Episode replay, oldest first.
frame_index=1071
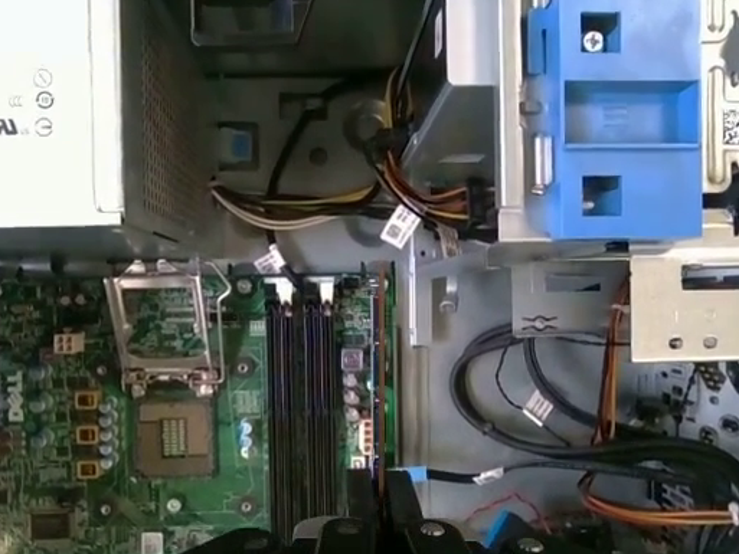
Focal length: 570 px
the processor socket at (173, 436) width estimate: 0.040 meters
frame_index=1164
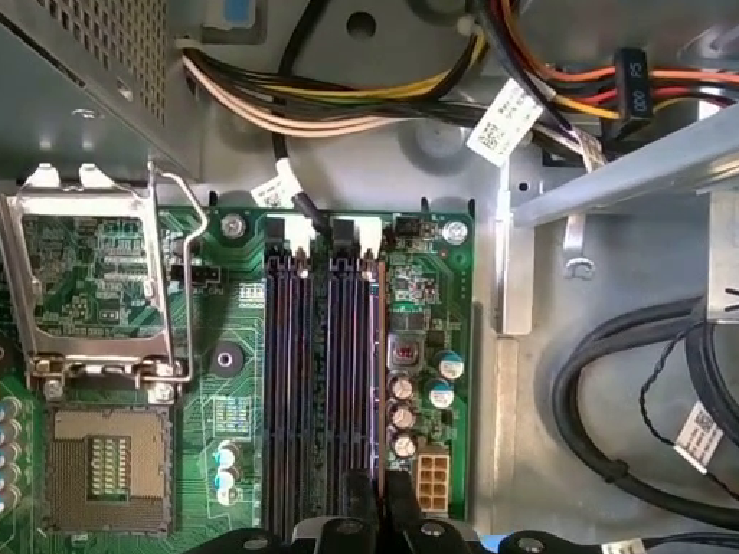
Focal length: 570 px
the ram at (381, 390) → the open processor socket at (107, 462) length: 0.093 meters
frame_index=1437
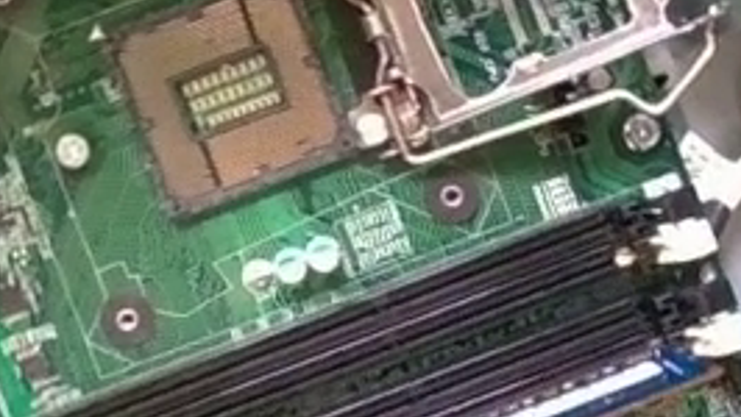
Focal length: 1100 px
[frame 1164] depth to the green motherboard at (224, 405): 0.186 meters
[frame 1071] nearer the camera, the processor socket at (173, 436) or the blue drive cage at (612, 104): the blue drive cage
